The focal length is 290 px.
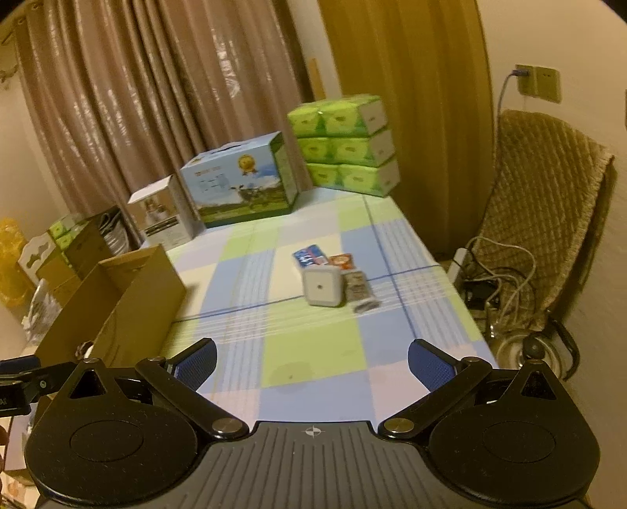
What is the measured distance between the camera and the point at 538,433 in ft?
0.143

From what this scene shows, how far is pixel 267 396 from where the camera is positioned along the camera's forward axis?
37.2 centimetres

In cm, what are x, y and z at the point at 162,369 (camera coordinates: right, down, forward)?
(-4.6, 3.0, 7.9)

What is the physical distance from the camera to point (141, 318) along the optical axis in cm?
45.0

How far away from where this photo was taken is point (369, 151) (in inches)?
25.60

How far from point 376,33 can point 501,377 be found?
2.848 ft

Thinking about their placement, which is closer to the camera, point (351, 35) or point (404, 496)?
point (404, 496)

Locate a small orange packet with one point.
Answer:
[342,259]

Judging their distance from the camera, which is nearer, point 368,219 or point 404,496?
point 404,496

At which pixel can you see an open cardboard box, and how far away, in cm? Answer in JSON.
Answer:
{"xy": [129, 298], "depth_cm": 42.8}

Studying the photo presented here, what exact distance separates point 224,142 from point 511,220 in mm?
1452

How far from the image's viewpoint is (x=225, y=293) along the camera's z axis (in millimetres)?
580

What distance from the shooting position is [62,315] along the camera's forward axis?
44.4 cm

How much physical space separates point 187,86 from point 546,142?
1.637 metres

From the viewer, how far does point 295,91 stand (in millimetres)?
1358

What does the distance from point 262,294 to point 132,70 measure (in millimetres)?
1617

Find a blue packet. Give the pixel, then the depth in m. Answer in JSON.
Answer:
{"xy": [310, 255], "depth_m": 0.550}

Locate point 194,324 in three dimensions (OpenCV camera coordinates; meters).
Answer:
(-0.223, 0.102, 0.526)

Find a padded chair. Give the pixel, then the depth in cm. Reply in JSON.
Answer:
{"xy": [541, 219], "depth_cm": 59.7}

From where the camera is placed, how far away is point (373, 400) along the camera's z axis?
33.1 centimetres

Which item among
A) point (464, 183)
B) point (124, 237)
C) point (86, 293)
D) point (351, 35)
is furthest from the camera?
point (124, 237)
